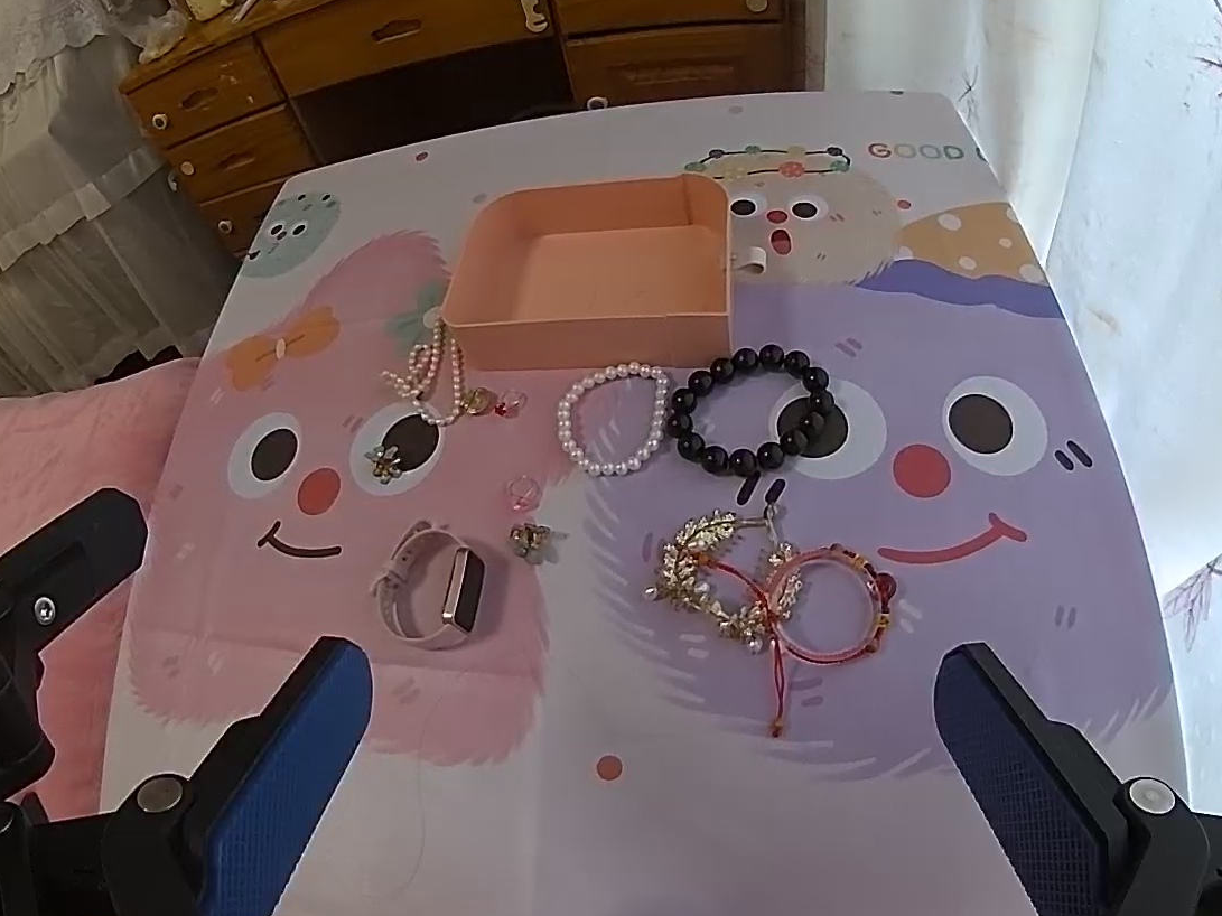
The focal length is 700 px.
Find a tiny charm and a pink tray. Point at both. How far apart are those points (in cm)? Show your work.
Tiny charm: at (535, 540), depth ≈ 38.1 cm
Pink tray: at (589, 286), depth ≈ 47.4 cm
Difference in the image plane ≈ 16.7 cm
Depth difference = 47.4 - 38.1 = 9.3 cm
Straight-line distance = sqrt(difference in the image plane^2 + depth difference^2) = sqrt(16.7^2 + 9.3^2) = 19.1 cm
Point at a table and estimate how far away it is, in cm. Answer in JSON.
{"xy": [623, 823], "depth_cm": 30.4}
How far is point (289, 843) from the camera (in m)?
0.076
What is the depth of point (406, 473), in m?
0.421
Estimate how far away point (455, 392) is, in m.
0.442
